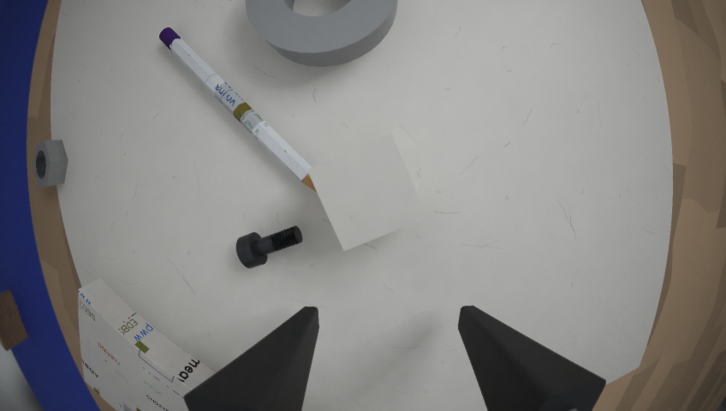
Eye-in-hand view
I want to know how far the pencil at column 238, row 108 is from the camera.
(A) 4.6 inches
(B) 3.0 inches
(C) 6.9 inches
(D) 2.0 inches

(A)

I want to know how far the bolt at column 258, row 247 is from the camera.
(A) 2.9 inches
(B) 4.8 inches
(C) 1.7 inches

(B)

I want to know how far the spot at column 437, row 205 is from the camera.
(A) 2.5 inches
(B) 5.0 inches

(B)

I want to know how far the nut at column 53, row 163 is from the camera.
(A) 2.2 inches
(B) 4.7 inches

(B)

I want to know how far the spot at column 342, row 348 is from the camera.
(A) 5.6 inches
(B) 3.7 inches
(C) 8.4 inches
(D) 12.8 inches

(A)

